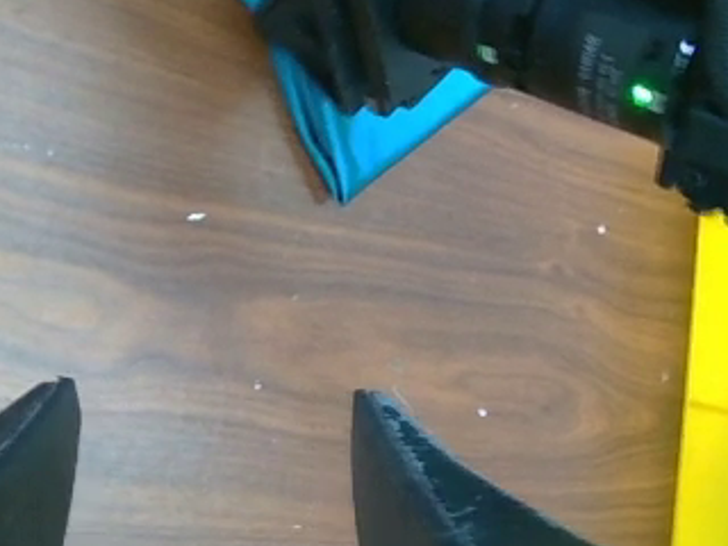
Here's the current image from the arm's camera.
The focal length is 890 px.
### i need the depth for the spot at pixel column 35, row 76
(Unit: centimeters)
35.2

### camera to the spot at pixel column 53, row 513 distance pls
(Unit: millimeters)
123

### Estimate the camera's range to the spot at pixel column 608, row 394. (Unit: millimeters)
584

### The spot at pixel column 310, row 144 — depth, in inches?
16.9

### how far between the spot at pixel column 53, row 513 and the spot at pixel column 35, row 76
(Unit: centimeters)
27.2

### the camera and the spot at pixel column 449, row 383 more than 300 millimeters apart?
Yes

